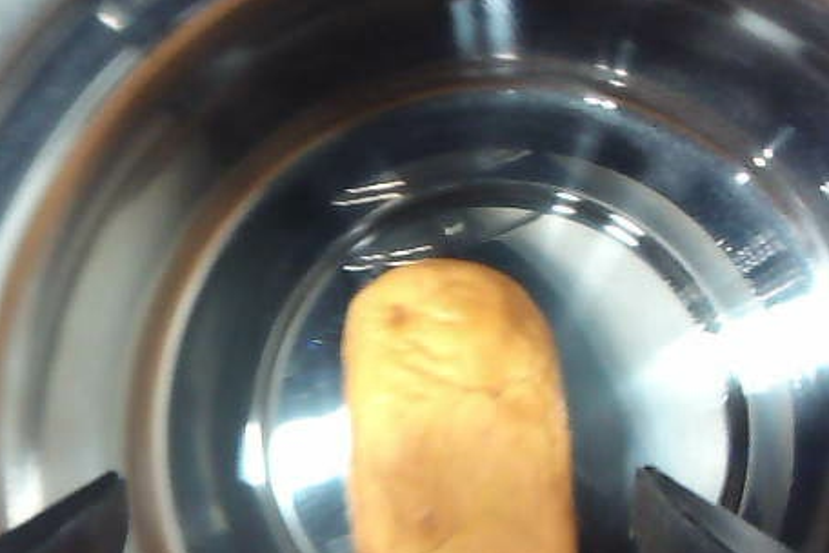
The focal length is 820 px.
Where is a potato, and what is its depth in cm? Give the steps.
Location: (460, 473)
Endpoints: (350, 469), (570, 455)
Apparent size = sqrt((570 - 350)^2 + (469 - 455)^2) = 220 px
Actual size: about 4.7 cm
Depth = focal length * actual size / apparent size = 820 * 4.7 / 220 = 17.5 cm
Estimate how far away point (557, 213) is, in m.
0.23
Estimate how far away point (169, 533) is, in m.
0.20
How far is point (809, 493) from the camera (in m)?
0.20
